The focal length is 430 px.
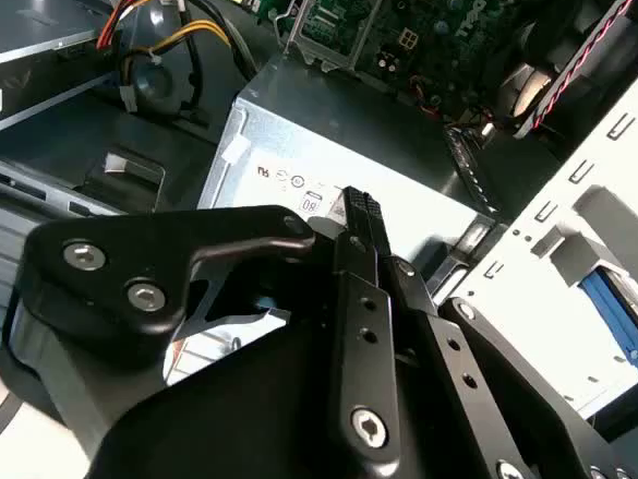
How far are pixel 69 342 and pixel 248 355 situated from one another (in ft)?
0.10

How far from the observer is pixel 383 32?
0.952 ft

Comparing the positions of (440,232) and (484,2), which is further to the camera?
(484,2)

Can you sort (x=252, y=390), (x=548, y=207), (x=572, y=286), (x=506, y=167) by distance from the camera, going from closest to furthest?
(x=252, y=390), (x=548, y=207), (x=506, y=167), (x=572, y=286)

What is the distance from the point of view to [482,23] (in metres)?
0.29

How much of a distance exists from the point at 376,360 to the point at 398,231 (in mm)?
149

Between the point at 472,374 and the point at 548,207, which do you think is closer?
the point at 472,374

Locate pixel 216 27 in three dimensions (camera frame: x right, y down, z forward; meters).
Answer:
(-0.067, -0.138, 0.282)

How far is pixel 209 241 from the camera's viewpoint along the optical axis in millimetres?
93

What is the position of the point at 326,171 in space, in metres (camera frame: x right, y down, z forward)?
(0.004, -0.032, 0.206)

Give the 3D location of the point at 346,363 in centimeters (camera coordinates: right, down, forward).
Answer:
(0.5, 2.1, 7.3)

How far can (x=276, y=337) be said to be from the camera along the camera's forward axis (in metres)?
0.09

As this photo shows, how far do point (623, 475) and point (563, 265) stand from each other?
0.35 m

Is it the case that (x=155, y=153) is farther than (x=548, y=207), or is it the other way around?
(x=155, y=153)

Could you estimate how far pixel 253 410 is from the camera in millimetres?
67

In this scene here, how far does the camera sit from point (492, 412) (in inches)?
3.00

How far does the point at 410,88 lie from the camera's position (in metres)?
0.31

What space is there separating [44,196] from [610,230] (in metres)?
0.39

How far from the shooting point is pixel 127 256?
7.8 centimetres

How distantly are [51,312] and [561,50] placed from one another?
0.720 ft

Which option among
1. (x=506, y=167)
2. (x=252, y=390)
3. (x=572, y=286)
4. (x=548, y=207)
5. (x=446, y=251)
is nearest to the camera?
(x=252, y=390)

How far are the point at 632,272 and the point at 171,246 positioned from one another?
329 millimetres

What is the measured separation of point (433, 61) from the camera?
0.984ft
